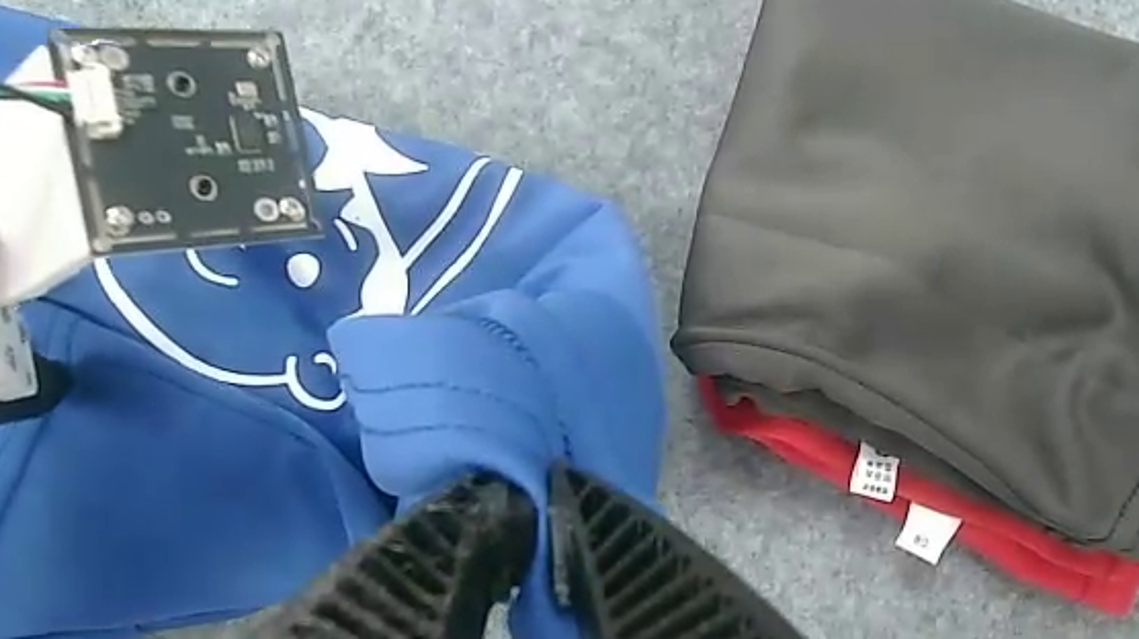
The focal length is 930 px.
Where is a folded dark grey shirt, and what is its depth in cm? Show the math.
Pixel: (972, 248)
Edges: (903, 499), (1082, 28)
Apparent span = √((1082 − 903)² + (499 − 28)²) = 504 px
Physical span ≈ 14.8 cm
Distance from the camera = focal length × physical span / apparent span = 930 × 14.8 / 504 = 27.3 cm
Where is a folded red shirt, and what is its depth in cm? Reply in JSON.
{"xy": [1015, 547], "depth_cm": 28.7}
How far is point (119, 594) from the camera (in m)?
0.256
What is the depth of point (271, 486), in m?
0.250
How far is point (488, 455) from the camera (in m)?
0.134
